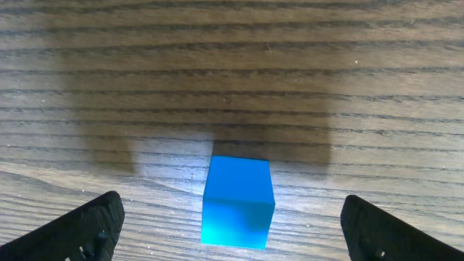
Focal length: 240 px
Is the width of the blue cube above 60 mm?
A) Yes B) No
B)
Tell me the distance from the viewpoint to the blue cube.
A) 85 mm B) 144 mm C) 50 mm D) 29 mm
A)
